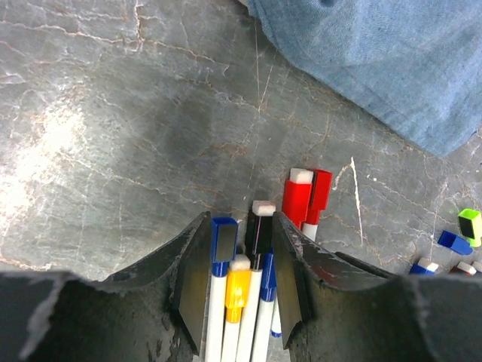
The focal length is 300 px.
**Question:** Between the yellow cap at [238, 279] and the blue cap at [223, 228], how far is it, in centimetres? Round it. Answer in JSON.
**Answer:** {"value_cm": 3}

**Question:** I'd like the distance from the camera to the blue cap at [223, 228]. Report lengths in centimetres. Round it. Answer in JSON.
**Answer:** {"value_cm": 16}

